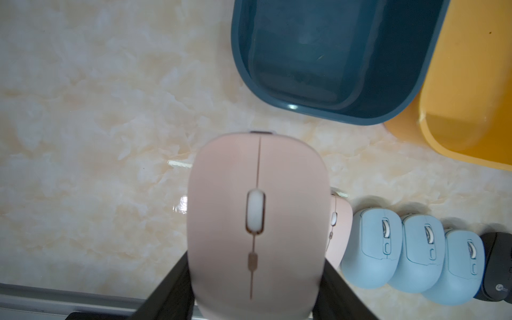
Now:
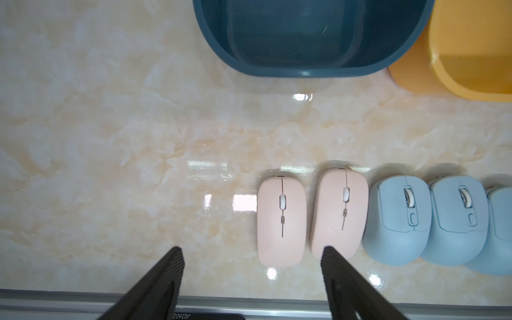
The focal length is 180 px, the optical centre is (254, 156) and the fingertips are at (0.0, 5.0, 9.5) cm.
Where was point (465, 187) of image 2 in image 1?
[430, 225]
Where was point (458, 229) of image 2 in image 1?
[421, 261]
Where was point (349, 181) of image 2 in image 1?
[338, 207]
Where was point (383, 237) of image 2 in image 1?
[360, 261]
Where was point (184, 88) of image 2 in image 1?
[199, 96]
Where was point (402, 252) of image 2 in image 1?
[374, 277]
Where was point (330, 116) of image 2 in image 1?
[328, 146]
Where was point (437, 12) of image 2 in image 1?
[426, 86]
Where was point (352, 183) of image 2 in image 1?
[340, 209]
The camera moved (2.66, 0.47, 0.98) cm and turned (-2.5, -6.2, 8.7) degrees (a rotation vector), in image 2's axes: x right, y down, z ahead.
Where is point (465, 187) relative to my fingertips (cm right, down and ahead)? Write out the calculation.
In image 1: (430, 225)
Lens distortion: small
Without the rotation = (430, 225) rotated by (2.5, 6.2, -8.7) degrees = (479, 192)
Shift in x = 479 − 465 = 14 px
Pixels from centre = 479 − 254 = 225 px
Depth = (focal length × move right − pixels from centre × move ahead) / shift = (180 × 2.66 − 225 × 0.98) / 14 = (478.8 − 220.5) / 14 = 258.3 / 14 = 18.4 cm
Right of the camera ≈ 21.8 cm
Down from the camera ≈ 3.0 cm
From the fingertips = (right, down, depth) − fingertips = (21.8, 3.0, 18.4) − (0.0, 5.0, 9.5) = (21.8, -2.0, 8.9) cm
Would the fingertips close on that exact spot? no
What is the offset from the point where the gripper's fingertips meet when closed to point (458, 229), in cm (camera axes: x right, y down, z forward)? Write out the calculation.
In image 1: (421, 261)
Lens distortion: small
Without the rotation = (421, 261) rotated by (2.5, 6.2, -8.7) degrees = (472, 232)
Shift in x = 472 − 458 = 14 px
Pixels from centre = 472 − 254 = 218 px
Depth = (focal length × move right − pixels from centre × move ahead) / shift = (180 × 2.66 − 218 × 0.98) / 14 = (478.8 − 213.64) / 14 = 265.16 / 14 = 18.9 cm
Right of the camera ≈ 21.6 cm
Down from the camera ≈ 7.2 cm
From the fingertips = (right, down, depth) − fingertips = (21.6, 7.2, 18.9) − (0.0, 5.0, 9.5) = (21.6, 2.2, 9.4) cm
Would the fingertips close on that exact spot? no
